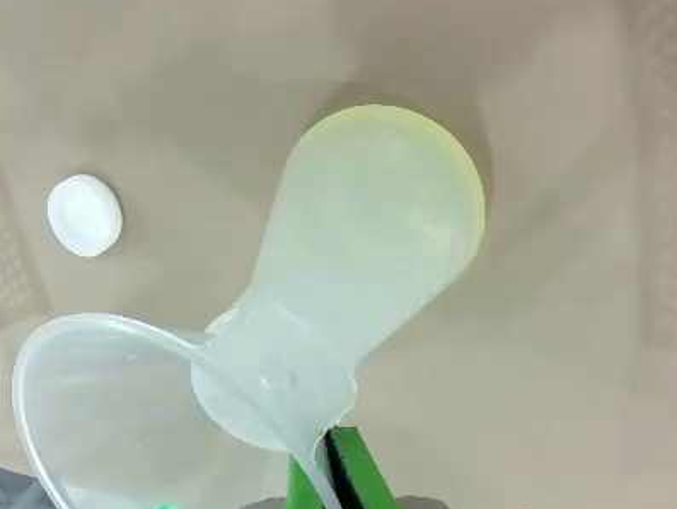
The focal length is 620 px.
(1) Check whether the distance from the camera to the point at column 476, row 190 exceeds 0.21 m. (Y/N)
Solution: Y.
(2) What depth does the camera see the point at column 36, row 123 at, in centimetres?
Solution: Depth: 37.2 cm.
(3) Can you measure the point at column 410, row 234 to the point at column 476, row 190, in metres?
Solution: Straight line: 0.047 m.
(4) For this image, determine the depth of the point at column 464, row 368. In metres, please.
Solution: Roughly 0.351 m.
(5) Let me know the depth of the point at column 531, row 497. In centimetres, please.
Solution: 37.4 cm from the camera.
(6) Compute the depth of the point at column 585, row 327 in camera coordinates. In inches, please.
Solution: The camera is 12.5 in from the point at column 585, row 327.
